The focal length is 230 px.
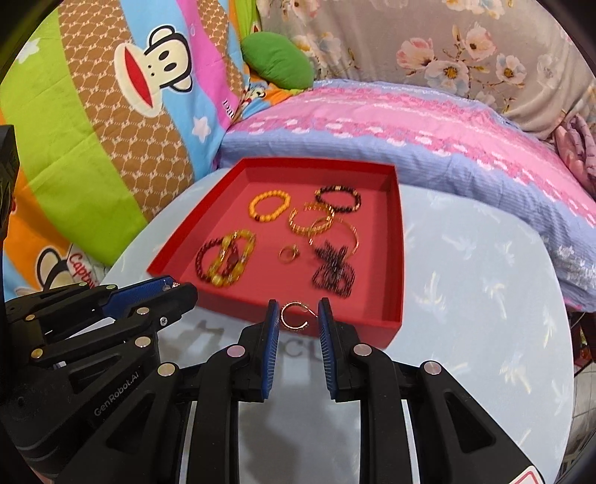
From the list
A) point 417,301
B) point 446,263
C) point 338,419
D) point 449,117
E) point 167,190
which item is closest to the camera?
point 338,419

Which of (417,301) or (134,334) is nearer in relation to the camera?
(134,334)

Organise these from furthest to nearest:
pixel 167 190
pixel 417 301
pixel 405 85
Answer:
pixel 405 85
pixel 167 190
pixel 417 301

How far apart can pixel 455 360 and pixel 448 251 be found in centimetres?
13.2

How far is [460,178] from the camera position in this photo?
31.5cm

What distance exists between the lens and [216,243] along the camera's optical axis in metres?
0.28

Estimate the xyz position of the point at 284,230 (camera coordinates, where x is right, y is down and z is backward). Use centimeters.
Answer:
(-1.8, -2.5, -28.6)

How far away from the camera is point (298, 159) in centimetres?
32.1

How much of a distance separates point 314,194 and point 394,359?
244 mm

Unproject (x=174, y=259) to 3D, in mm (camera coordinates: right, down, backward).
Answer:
(-143, 11, -237)

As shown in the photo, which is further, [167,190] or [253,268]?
[167,190]

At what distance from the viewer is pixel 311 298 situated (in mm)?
217

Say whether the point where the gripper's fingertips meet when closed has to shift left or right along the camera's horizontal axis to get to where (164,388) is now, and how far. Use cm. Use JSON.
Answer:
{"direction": "left", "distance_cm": 4.3}

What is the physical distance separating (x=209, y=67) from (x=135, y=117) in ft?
0.83

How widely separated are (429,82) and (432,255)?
1.01 m

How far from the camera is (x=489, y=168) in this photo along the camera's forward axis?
305 millimetres

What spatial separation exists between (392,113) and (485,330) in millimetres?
573

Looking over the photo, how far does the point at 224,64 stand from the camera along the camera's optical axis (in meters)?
0.43

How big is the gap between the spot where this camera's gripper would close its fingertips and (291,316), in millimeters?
40

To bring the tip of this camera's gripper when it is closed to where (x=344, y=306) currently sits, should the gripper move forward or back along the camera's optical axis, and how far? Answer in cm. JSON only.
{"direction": "forward", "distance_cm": 7.7}

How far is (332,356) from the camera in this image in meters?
0.08

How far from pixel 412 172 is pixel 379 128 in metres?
0.15

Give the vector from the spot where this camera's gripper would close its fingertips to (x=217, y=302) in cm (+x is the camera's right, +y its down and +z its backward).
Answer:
(-7.2, 0.9, -5.9)

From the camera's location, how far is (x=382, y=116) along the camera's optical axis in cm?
49.0

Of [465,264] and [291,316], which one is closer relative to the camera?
[291,316]

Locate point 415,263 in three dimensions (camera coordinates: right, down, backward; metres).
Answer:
(0.127, 0.014, -0.228)

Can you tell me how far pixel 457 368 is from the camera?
14.6 centimetres
